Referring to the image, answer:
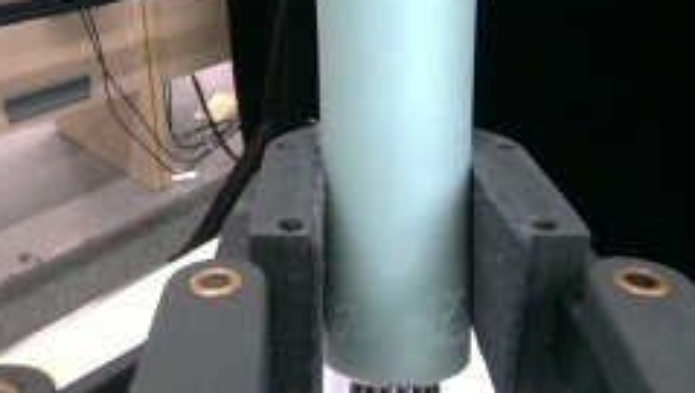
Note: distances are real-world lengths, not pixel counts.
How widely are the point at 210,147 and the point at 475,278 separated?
205.0 cm

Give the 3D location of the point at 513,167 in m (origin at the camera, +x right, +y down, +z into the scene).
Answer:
(0.025, -0.005, 0.096)

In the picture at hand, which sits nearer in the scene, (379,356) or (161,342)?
(161,342)

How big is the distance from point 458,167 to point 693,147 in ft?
3.50

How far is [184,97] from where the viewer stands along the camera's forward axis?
2081mm

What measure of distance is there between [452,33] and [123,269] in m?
1.65

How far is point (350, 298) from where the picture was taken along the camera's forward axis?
0.10 metres

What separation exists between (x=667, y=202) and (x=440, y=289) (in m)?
1.11

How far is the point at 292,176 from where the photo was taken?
0.09 metres

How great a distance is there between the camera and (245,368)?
0.06 meters

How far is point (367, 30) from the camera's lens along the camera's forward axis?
0.09 meters

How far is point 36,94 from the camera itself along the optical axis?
149.8cm

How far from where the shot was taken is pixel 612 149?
3.642 feet

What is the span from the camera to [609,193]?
3.750ft

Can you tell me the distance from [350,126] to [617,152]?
111.5 centimetres

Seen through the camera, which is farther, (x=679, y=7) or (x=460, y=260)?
(x=679, y=7)

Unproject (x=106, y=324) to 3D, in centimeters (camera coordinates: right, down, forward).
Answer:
(-21.0, 11.0, 54.9)

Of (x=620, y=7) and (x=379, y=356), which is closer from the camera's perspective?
(x=379, y=356)

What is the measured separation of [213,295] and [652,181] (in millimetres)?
1144

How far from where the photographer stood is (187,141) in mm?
1996

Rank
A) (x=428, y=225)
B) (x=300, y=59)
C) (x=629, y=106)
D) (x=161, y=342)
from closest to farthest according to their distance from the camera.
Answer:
(x=161, y=342) → (x=428, y=225) → (x=629, y=106) → (x=300, y=59)

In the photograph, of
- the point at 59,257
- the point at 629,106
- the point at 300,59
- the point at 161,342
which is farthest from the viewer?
the point at 59,257

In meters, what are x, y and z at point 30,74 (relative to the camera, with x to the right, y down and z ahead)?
(-0.764, -0.294, 1.469)
